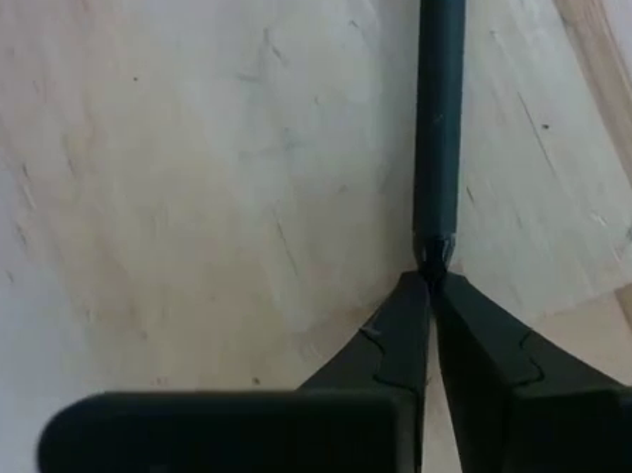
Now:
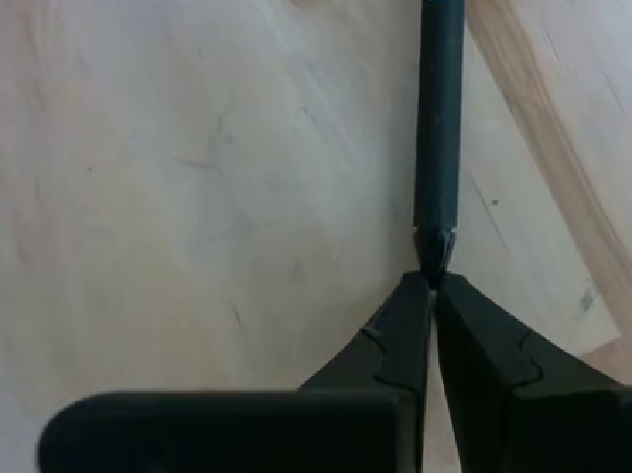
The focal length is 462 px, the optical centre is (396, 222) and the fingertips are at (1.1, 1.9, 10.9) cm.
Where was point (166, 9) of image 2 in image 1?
out of view
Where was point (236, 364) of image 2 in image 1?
[283, 292]
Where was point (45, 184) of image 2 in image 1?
[93, 96]
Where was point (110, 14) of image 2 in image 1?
out of view
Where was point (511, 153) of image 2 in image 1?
[564, 77]
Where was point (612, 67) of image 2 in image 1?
out of view
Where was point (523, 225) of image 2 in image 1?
[573, 152]
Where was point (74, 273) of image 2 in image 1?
[121, 186]
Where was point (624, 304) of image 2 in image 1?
out of view
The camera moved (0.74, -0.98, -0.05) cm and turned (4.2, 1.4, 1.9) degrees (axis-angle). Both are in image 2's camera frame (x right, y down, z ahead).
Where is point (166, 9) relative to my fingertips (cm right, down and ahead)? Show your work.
Same point in image 1: out of view, so can't triangulate
Depth by eye ≈ 10.2 cm
Right of the camera = (x - centre x) × depth / focal length = (166 - 396) × 10.2 / 462 = -5.1 cm
Down from the camera = (y - centre y) × depth / focal length = (9 - 222) × 10.2 / 462 = -4.7 cm
From the fingertips = (right, down, depth) - fingertips = (-5.1, -4.7, 10.2) - (1.1, 1.9, 10.9) = (-6.2, -6.6, -0.7) cm
Is that point where the fingertips would close? no
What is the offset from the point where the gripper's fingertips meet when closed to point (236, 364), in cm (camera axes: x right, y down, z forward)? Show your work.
Same point in image 1: (283, 292)
Lens distortion: small
Corrected for the turn = (283, 292) rotated by (-4.2, -1.4, -1.9) degrees = (272, 332)
Shift in x = 272 - 236 = 36 px
Pixels from centre = 272 - 396 = -124 px
Depth = (focal length × move right - pixels from centre × move ahead) / shift = (462 × 0.74 - (-124) × (-0.05)) / 36 = (341.88 - 6.2) / 36 = 335.68 / 36 = 9.3 cm
Right of the camera = (x - centre x) × depth / focal length = (236 - 396) × 9.3 / 462 = -3.2 cm
Down from the camera = (y - centre y) × depth / focal length = (364 - 222) × 9.3 / 462 = 2.9 cm
From the fingertips = (right, down, depth) - fingertips = (-3.2, 2.9, 9.3) - (1.1, 1.9, 10.9) = (-4.3, 1.0, -1.6) cm
Is that point where the fingertips would close? maybe
